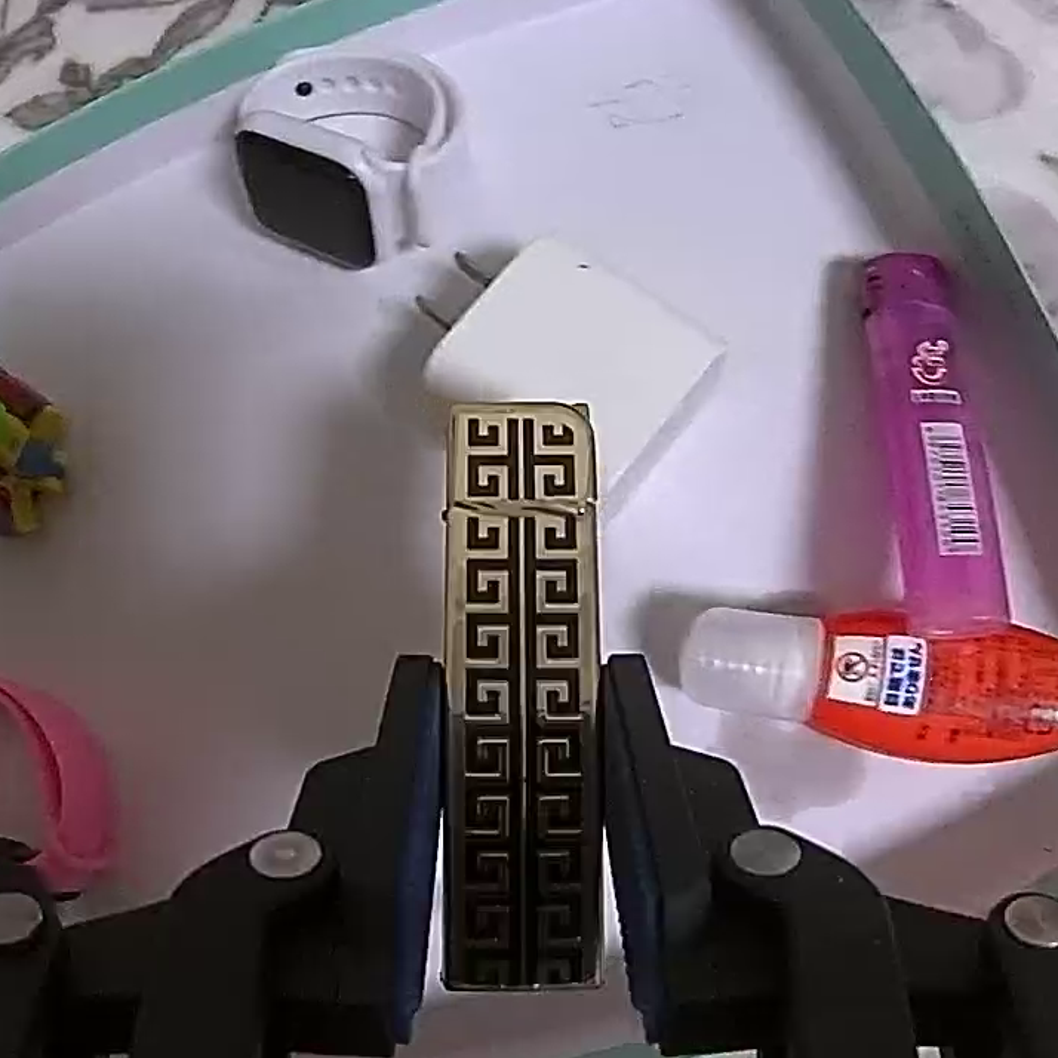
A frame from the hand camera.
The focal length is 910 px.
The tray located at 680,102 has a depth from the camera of 20.3 cm.
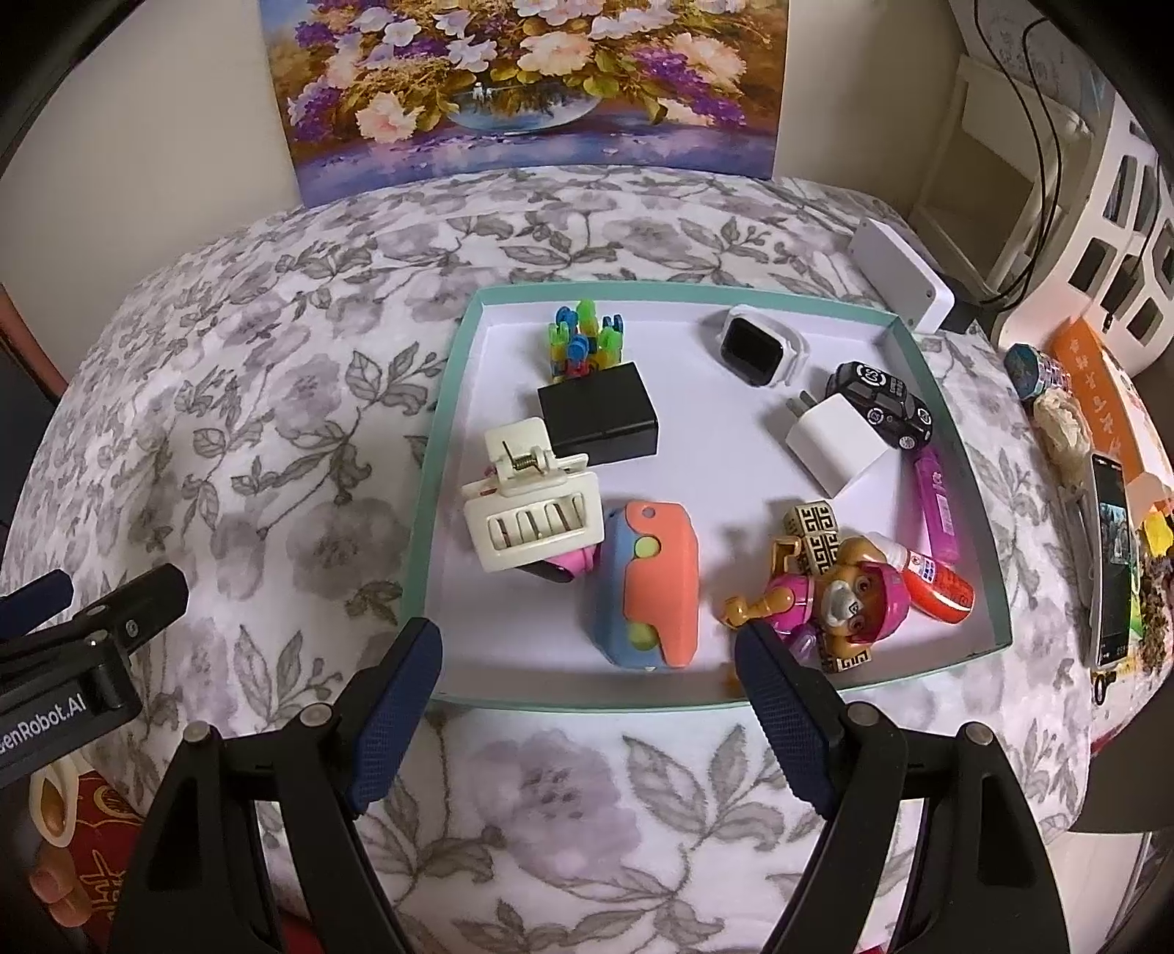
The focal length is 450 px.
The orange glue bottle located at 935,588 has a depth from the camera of 16.8 cm.
